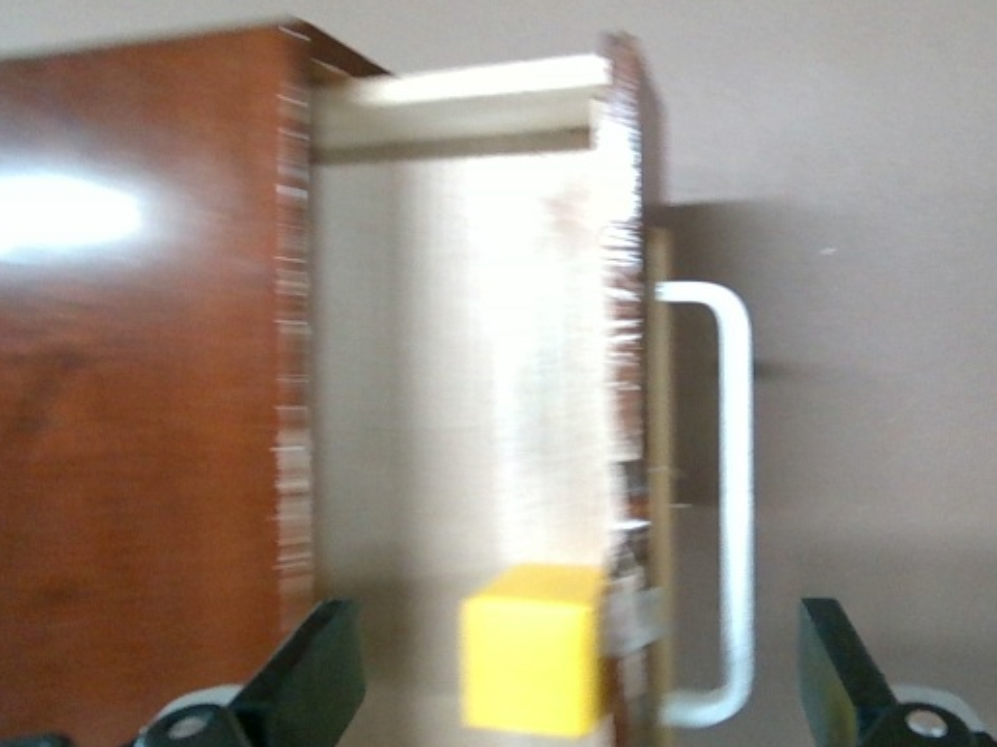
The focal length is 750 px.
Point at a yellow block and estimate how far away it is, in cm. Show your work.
Pixel: (530, 663)
Edge pixels: (532, 564), (532, 732)
Apparent size = 732 - 564 = 168 px
Real size ~ 6.2 cm
Depth = focal length * real size / apparent size = 750 * 6.2 / 168 = 27.7 cm
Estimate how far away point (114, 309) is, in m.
0.272
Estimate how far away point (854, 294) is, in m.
0.399
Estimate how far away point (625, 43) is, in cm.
25.1
